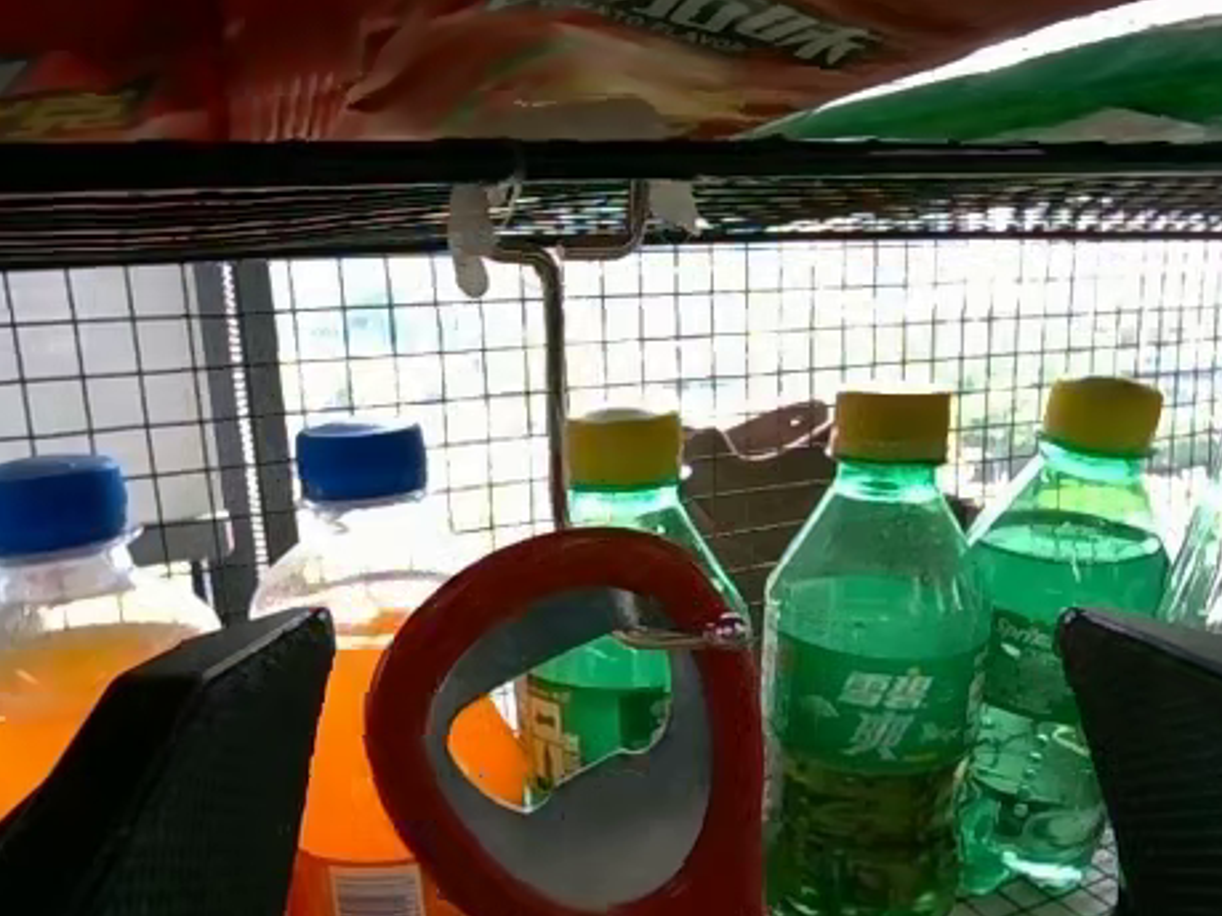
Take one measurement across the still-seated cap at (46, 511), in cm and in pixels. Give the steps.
Actual size ≈ 2.0 cm
Edge pixels: (37, 456), (53, 553)
Apparent size = √((53 - 37)² + (553 - 456)²) = 98 px
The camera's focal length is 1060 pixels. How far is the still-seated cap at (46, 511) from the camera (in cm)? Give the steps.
Depth = focal length · actual size / apparent size = 1060 · 2.0 / 98 = 21.6 cm
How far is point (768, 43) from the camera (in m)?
0.098
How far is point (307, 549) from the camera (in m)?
0.241
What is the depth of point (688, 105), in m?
0.110
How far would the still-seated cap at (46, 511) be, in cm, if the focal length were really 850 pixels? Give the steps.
Depth = focal length · actual size / apparent size = 850 · 2.0 / 98 = 17.3 cm
